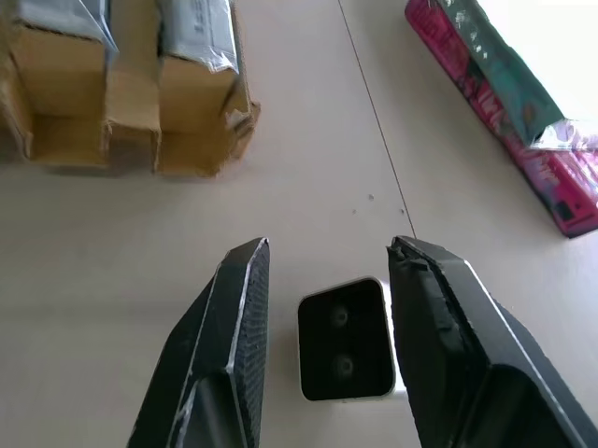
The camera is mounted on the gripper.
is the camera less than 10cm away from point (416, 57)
No.
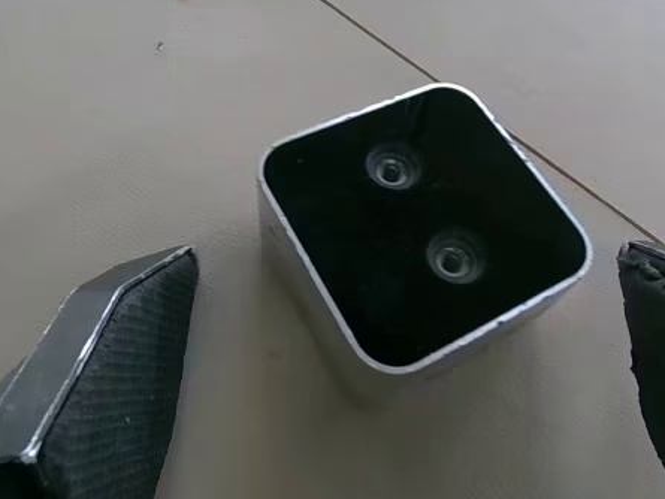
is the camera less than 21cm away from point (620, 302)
Yes.
